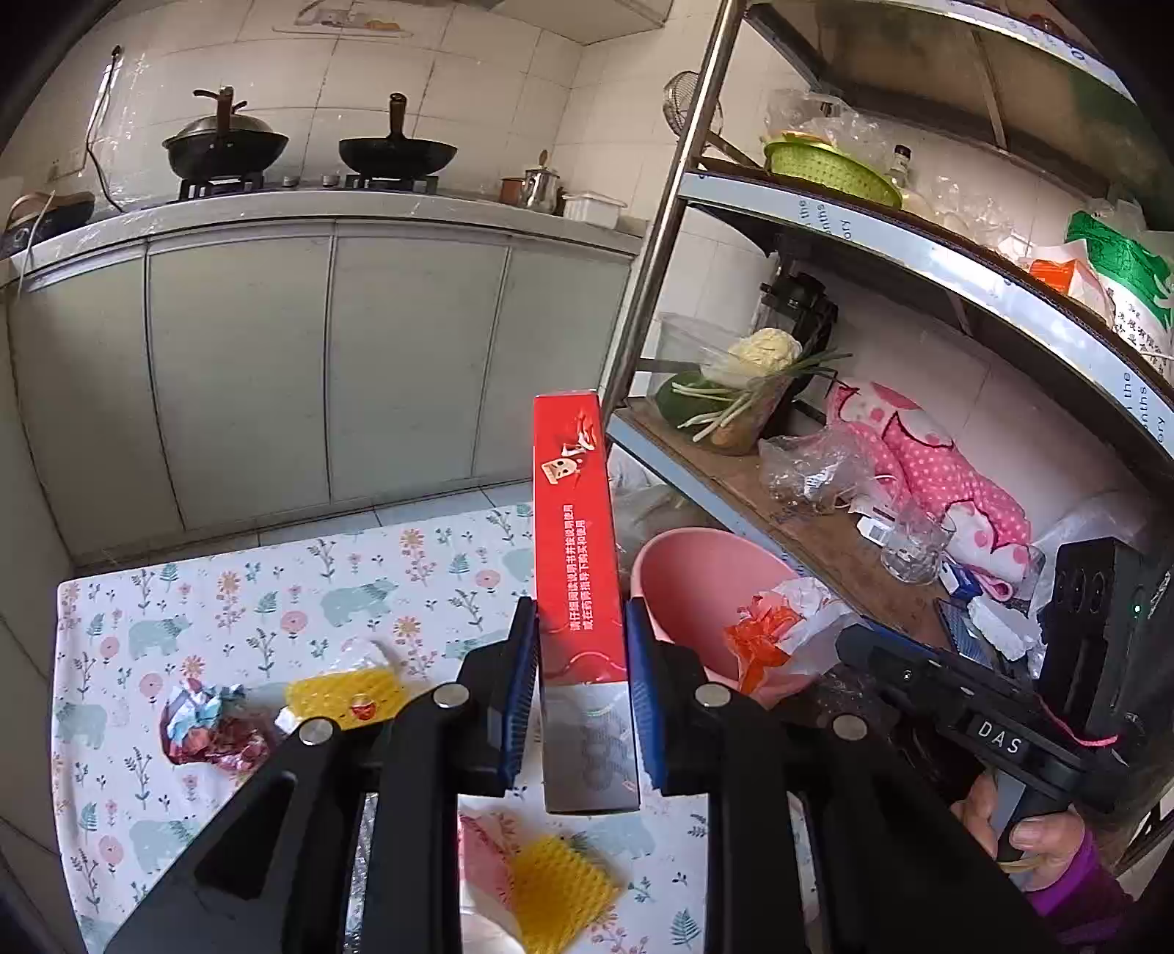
A puck slides from the plastic bag at (825, 465) horizontally toward the right border of the image. Will it go over the image's central vertical line?
1: yes 2: no
Answer: 2
Where should a highlight box go to cover the plastic bag at (825, 465), right or left?
1: left 2: right
Answer: 2
